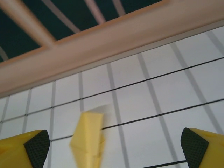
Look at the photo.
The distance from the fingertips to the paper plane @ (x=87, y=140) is 26.7cm.
